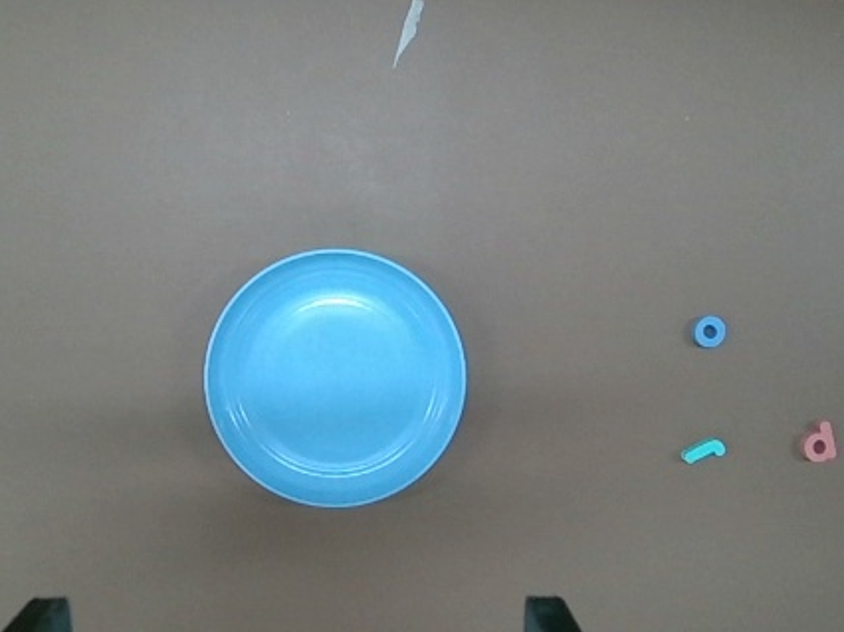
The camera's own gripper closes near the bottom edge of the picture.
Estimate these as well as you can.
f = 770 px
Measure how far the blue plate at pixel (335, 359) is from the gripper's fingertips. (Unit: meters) The distance from the fingertips to the blue plate at pixel (335, 359) is 0.435 metres.
